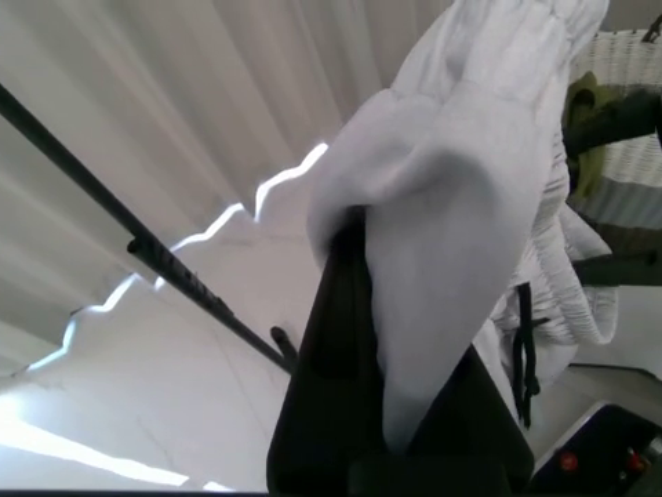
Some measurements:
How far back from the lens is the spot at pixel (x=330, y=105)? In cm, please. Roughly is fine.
148 cm

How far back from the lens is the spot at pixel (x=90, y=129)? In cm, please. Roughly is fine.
115 cm

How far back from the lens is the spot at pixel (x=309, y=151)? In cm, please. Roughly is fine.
161 cm

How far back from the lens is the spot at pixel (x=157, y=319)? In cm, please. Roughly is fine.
145 cm

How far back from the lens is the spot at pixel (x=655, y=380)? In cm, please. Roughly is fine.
82 cm

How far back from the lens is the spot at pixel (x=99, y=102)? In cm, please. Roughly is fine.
112 cm

